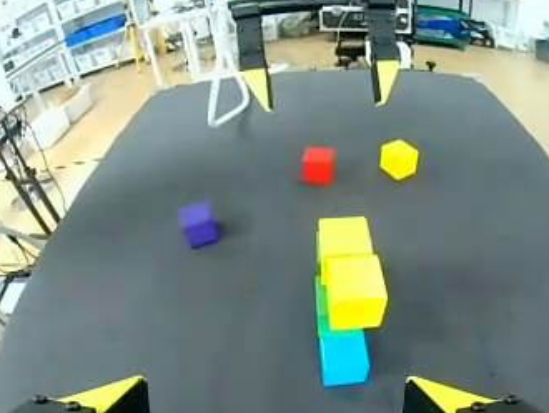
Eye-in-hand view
**Question:** If a person carried the red cube at (320, 159) to the blue cube at (341, 347), would they be moving it farther from the camera or closer to the camera?
**Answer:** closer

**Question:** i need to know: does the red cube at (320, 159) go farther from the camera or closer to the camera when it's moved to the yellow cube at (356, 297)?
**Answer:** closer

**Question:** In terms of the image's left and right, which way does the purple cube at (198, 225) go to reach the red cube at (320, 159)?
**Answer:** right

**Question:** In the image, is the purple cube at (198, 225) up or down from the yellow cube at (356, 297)?
**Answer:** up

**Question:** to bring the blue cube at (341, 347) to the purple cube at (198, 225), closer to camera or farther from camera?
**Answer:** farther

